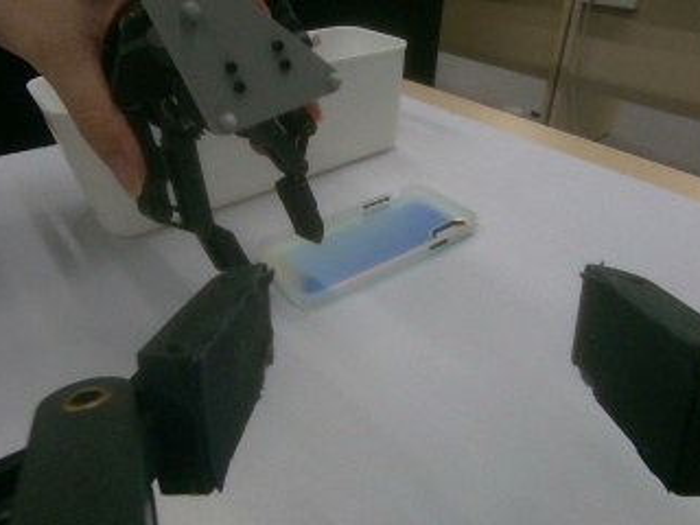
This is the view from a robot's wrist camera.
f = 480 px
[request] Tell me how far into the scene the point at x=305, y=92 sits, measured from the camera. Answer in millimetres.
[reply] The depth is 190 millimetres.
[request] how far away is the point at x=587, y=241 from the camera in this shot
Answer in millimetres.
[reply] Looks like 324 millimetres.
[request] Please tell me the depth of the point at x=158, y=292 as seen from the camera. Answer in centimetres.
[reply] I'd estimate 30.3 centimetres.
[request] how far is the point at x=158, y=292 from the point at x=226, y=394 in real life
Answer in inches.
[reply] Best guess: 9.8 inches.
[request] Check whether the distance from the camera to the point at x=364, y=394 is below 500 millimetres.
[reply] Yes
